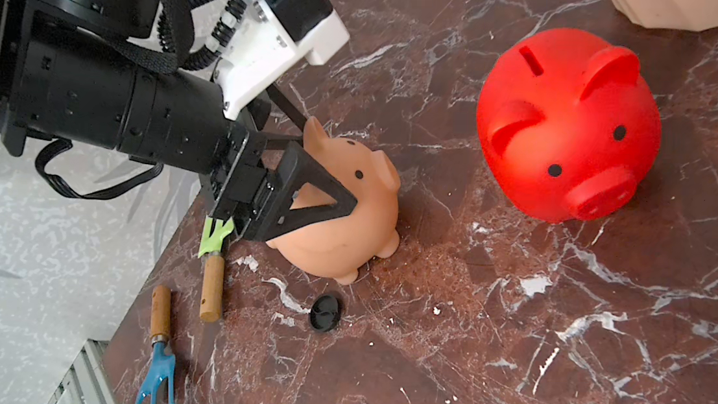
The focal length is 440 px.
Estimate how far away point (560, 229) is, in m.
0.318
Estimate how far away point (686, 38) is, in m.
0.321
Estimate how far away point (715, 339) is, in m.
0.241
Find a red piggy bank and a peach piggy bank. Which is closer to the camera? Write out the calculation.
Red piggy bank: pixel (569, 127), depth ≈ 23.9 cm
Peach piggy bank: pixel (327, 249), depth ≈ 35.4 cm
Depths: 23.9 < 35.4
Closer: red piggy bank
